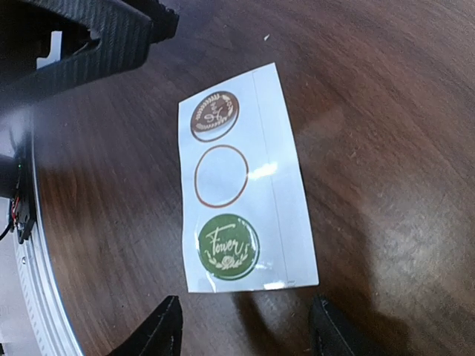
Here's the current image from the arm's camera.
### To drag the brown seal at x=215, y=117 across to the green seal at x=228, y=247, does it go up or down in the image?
down

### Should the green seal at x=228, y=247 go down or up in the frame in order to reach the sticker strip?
up

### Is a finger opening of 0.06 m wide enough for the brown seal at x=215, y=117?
yes

